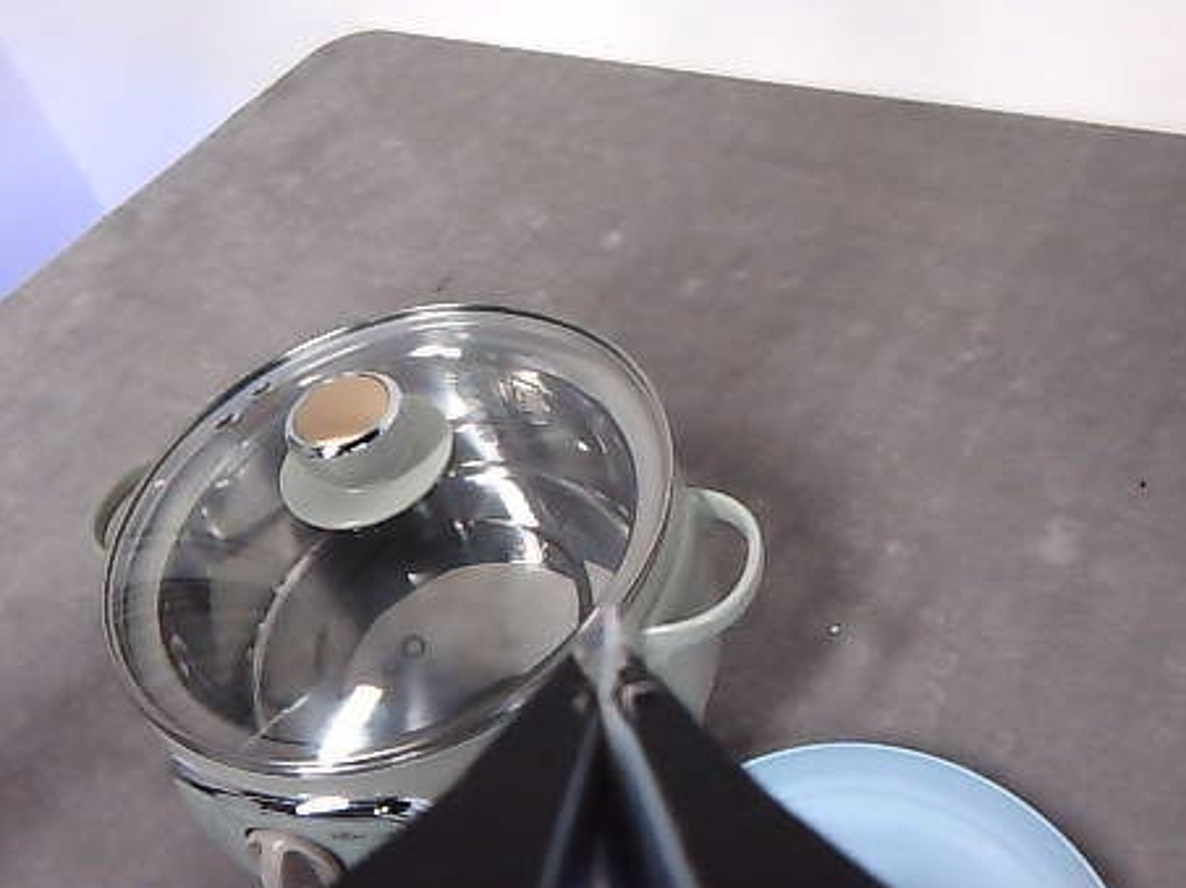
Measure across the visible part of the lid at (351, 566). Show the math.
Real size: about 23.6 cm
Edge pixels: (173, 736), (592, 337)
Apparent size = sqrt((592 - 173)^2 + (736 - 337)^2) = 579 px
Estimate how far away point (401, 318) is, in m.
0.540
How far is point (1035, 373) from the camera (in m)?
0.637
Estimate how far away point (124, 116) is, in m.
1.460
